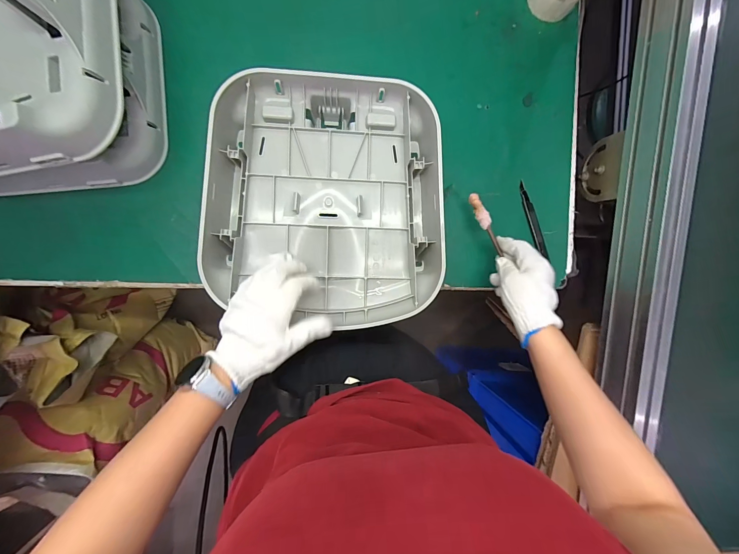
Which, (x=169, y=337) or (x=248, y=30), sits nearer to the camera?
(x=248, y=30)

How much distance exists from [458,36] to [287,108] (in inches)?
13.35

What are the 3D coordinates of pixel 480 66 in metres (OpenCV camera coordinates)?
(0.188, -0.357, 0.542)

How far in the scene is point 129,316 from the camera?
3.124 ft

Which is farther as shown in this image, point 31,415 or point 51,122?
point 31,415

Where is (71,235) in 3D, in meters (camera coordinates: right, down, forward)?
(-0.482, -0.067, 0.518)

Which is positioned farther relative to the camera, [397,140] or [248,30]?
[248,30]

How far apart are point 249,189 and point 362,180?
0.158 m

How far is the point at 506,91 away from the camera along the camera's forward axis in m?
0.549

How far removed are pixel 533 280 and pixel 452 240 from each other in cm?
16.9

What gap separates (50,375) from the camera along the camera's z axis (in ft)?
2.201

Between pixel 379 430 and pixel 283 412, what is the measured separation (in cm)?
12.7

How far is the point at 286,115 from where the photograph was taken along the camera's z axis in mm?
437

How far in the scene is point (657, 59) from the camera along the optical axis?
1.477ft

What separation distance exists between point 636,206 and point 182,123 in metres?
0.705

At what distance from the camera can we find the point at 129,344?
3.058 feet

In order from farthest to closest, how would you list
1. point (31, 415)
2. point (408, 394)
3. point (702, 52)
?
point (31, 415) → point (702, 52) → point (408, 394)

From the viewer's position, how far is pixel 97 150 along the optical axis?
1.283 feet

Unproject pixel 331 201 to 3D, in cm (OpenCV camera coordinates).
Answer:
(-5.5, -10.8, 46.0)

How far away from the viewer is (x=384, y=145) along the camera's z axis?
18.16 inches

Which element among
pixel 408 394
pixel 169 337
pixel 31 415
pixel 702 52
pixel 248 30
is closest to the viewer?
pixel 408 394

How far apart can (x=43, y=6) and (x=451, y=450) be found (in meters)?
0.533

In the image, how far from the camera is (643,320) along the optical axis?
467 mm
